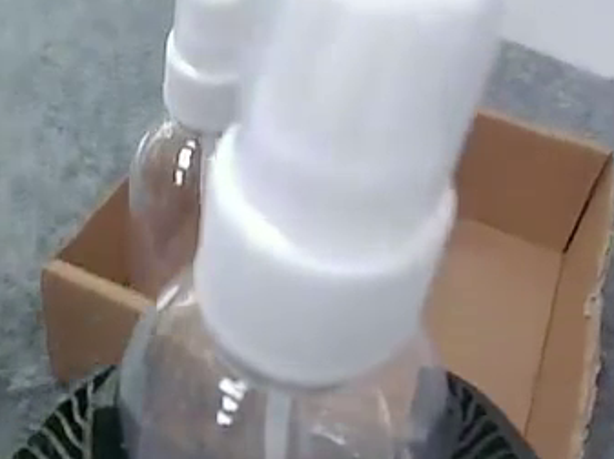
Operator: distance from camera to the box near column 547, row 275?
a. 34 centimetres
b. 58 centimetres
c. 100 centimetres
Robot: a. 34 centimetres
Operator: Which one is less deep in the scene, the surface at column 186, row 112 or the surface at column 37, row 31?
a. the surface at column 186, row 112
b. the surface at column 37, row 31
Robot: a. the surface at column 186, row 112
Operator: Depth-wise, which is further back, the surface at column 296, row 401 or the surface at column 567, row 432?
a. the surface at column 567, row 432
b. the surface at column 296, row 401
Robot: a. the surface at column 567, row 432
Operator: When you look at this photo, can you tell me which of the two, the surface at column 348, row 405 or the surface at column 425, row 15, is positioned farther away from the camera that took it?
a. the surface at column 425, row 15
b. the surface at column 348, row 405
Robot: b. the surface at column 348, row 405
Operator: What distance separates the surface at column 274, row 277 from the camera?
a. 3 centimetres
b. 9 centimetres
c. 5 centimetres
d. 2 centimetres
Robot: b. 9 centimetres
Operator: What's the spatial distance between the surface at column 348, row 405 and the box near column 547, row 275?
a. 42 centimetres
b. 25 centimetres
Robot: b. 25 centimetres
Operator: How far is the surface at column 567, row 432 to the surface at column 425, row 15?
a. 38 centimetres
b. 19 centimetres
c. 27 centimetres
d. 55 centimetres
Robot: b. 19 centimetres
